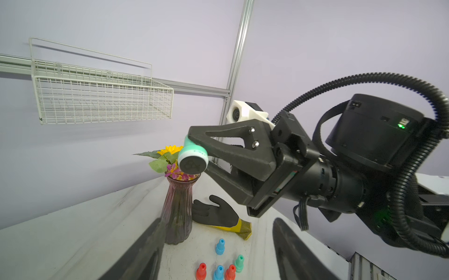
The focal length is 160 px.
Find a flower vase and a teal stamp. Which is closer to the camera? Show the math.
Flower vase: pixel (178, 211), depth ≈ 43.5 cm
Teal stamp: pixel (193, 160), depth ≈ 13.2 cm
Comparison: 13.2 < 43.5
Closer: teal stamp
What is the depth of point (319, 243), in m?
0.58
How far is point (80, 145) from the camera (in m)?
0.48
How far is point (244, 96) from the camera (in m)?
0.82
